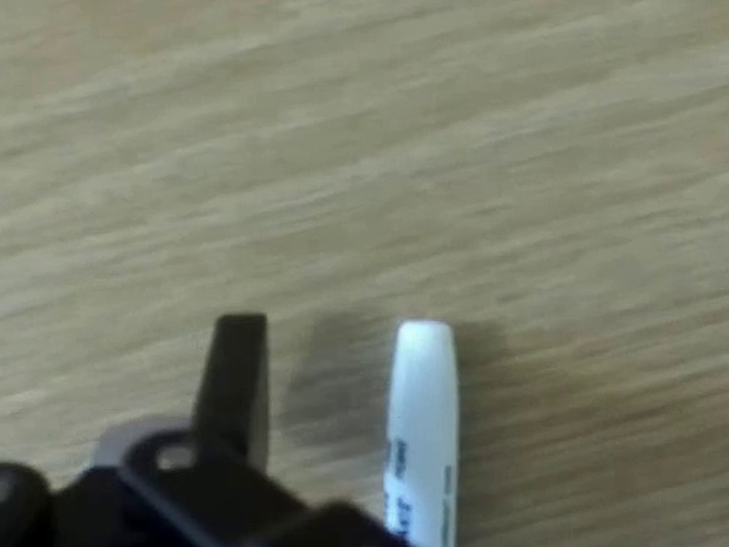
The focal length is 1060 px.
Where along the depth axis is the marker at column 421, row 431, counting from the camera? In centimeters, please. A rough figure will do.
17
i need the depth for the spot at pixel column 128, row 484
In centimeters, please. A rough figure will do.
11
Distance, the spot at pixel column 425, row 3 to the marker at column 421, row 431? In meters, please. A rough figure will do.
0.07
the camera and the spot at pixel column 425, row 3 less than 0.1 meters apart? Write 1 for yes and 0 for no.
0
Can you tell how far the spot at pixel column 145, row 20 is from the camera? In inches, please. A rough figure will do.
7
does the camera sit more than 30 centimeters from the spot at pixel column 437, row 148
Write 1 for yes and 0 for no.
0
